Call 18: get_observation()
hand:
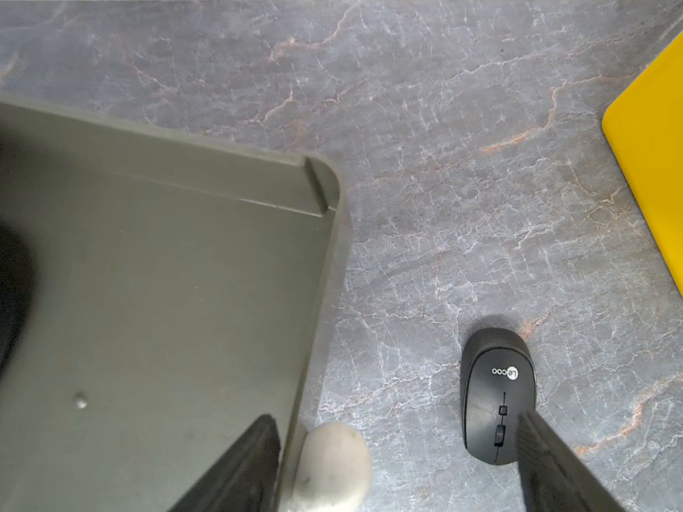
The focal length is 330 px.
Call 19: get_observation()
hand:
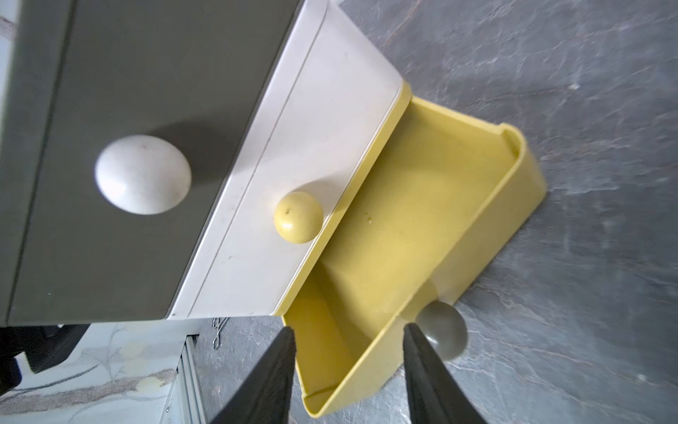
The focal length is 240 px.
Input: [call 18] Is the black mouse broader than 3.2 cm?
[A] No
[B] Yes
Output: B
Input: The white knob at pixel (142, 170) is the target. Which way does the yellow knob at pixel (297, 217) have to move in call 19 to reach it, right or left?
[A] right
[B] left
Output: B
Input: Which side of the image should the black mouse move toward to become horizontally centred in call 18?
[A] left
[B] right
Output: A
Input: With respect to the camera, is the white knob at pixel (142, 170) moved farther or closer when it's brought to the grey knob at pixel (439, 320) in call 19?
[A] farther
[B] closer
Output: A
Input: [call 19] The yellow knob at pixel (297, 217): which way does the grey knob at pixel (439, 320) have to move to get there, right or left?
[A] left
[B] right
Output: A
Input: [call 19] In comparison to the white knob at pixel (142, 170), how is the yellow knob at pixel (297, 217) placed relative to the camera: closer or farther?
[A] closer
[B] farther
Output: B
